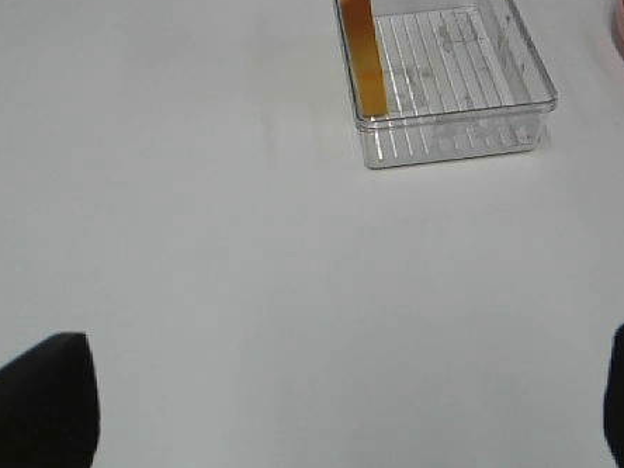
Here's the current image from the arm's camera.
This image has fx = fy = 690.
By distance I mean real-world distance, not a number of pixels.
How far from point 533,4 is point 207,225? roughly 34.5 cm
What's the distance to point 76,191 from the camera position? roughly 48.8 cm
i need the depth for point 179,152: roughly 50.4 cm
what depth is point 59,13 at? roughly 61.8 cm
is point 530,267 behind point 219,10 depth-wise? no
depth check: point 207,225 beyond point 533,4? no
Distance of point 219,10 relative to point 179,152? roughly 17.2 cm
